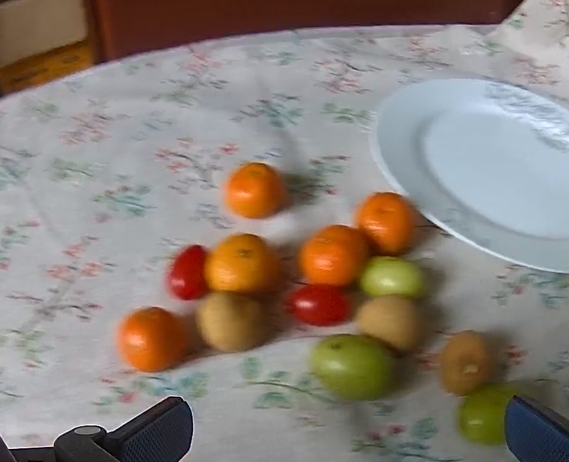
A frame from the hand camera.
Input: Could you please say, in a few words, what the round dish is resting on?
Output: A floral tablecloth
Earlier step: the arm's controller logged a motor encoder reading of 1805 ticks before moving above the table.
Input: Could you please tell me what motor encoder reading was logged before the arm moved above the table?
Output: The logged motor encoder reading was 1805 ticks.
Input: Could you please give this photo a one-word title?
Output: Fruit
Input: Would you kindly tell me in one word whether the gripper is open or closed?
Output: Open
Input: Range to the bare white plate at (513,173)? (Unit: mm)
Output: Approximately 303 mm
